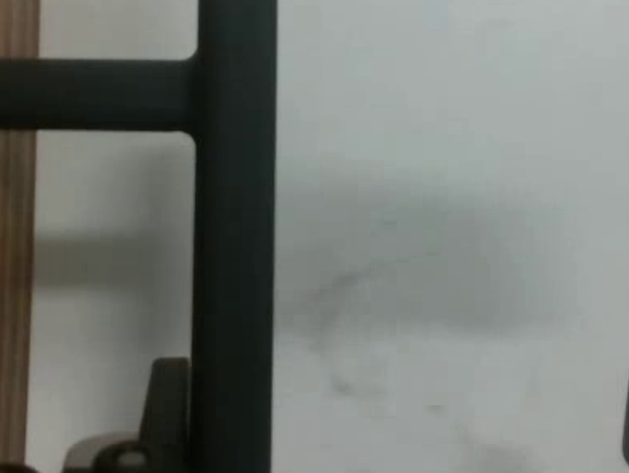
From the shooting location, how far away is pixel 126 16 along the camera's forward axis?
0.833 feet

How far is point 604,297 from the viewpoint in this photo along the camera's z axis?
25.7cm

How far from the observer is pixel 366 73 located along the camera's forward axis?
0.846 feet

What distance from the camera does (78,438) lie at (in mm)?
245

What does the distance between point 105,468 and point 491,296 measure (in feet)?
0.494

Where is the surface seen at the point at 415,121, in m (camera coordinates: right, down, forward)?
(0.026, -0.030, 0.258)

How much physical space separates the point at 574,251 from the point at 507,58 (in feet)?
0.174

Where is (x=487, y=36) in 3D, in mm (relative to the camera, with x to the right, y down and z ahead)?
(46, -53, 261)

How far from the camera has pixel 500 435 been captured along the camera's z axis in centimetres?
25.3

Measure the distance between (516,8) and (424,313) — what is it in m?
0.084

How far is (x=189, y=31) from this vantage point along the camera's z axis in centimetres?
25.6

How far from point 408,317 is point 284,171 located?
0.162 ft

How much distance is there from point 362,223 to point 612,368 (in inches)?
2.86

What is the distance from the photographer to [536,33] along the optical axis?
0.262 meters

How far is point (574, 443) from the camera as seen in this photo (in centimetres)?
25.4

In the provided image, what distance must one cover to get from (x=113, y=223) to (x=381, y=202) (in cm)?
7.0

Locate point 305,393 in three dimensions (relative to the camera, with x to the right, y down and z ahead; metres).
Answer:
(-0.002, 0.040, 0.250)

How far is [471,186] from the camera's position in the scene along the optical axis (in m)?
0.257
